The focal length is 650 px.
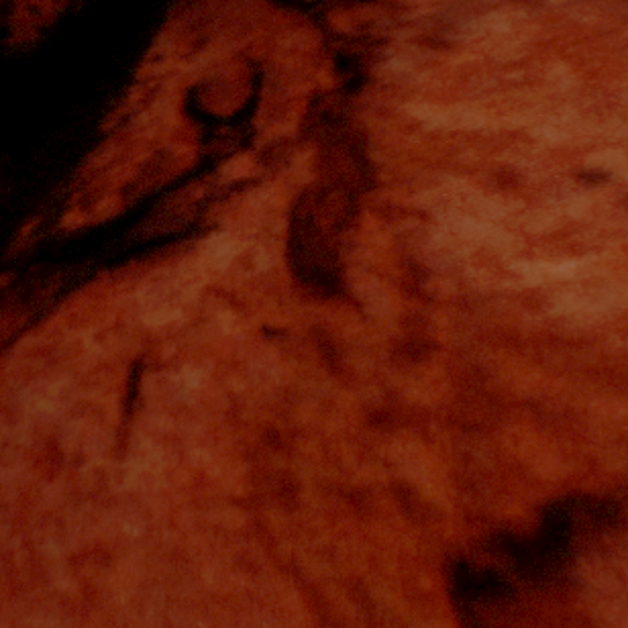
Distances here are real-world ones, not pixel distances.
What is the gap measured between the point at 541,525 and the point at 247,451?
49.6 inches

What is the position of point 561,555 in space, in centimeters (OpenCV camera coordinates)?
(88, 85, 258)

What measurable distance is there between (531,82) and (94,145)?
287 centimetres

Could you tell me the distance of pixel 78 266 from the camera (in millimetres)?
3989

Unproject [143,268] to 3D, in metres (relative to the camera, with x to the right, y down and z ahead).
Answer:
(-1.01, -0.28, 3.77)

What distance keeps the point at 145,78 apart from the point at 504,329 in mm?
3090

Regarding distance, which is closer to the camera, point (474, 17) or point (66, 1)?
point (474, 17)

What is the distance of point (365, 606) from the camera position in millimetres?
2729

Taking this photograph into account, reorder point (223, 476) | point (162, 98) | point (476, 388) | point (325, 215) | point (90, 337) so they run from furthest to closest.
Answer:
point (162, 98), point (90, 337), point (325, 215), point (223, 476), point (476, 388)

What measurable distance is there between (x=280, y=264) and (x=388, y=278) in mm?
595

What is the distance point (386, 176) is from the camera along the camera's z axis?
3.42 m

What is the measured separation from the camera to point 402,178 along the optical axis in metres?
3.38

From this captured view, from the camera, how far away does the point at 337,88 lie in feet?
12.3

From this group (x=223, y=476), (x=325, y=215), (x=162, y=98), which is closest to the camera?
(x=223, y=476)

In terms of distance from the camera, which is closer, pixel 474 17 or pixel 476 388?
pixel 476 388

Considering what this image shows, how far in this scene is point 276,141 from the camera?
3768mm

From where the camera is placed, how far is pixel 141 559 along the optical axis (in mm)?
3106

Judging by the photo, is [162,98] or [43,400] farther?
[162,98]

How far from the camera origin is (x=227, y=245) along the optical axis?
11.8ft

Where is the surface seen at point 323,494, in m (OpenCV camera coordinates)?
(0.03, 0.76, 2.94)

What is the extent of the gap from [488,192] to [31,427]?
2.75 metres

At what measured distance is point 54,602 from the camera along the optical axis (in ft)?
10.4

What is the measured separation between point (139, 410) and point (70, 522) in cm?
62
